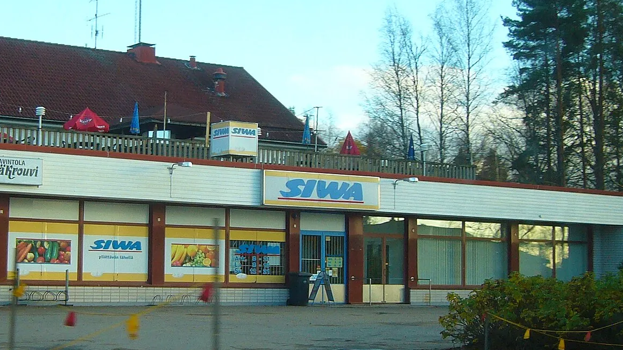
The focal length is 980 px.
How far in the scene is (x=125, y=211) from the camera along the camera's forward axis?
1156 inches

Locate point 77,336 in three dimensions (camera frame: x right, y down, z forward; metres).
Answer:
(-4.16, 2.88, 17.18)

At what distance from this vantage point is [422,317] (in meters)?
27.6

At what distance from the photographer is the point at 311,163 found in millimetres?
33023

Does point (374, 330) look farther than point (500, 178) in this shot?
No

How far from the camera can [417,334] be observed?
21.0 m

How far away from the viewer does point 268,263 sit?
106ft

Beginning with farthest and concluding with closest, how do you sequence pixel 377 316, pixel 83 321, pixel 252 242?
pixel 252 242
pixel 377 316
pixel 83 321

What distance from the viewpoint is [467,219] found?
37.1 meters

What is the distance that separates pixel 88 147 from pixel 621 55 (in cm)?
2796

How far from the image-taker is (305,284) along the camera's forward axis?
106 ft

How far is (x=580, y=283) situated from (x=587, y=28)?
3247 cm

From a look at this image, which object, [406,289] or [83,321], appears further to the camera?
[406,289]

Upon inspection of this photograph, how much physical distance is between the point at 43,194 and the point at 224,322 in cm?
791

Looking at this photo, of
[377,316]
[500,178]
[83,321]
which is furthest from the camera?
[500,178]

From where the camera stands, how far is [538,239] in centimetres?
3950

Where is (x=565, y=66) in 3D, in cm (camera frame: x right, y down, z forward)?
(1227, -530, 4876)

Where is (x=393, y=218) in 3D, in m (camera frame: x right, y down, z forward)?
(2.89, 1.52, 35.17)

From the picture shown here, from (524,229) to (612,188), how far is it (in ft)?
44.5

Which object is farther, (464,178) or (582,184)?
(582,184)

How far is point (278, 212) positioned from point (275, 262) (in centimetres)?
167

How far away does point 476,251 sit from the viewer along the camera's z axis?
3765 centimetres

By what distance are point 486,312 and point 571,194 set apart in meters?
24.6
